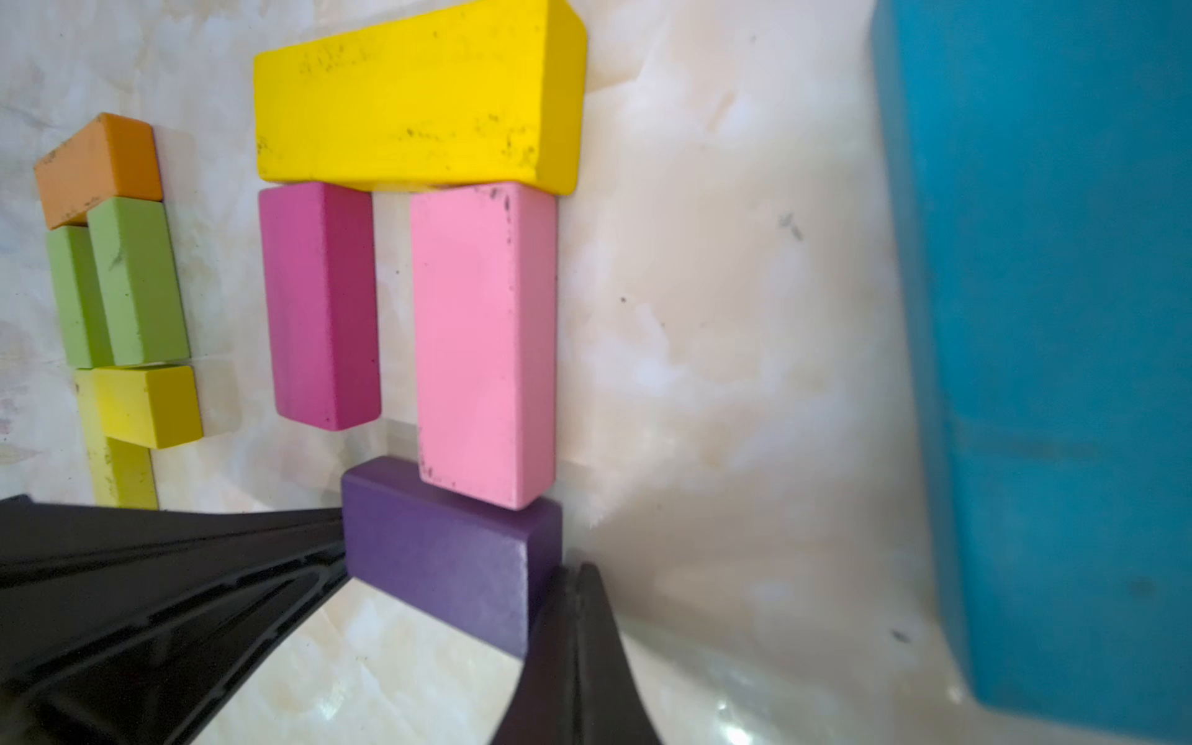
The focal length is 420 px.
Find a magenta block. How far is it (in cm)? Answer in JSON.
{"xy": [316, 218], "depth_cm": 10.5}
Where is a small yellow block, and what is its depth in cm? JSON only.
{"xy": [146, 397], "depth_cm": 16.5}
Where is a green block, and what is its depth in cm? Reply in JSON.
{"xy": [130, 234], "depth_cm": 16.1}
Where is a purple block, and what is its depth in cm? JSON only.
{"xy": [465, 557], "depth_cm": 8.9}
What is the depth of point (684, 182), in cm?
7.9
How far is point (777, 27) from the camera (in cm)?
7.0
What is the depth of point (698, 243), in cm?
7.9
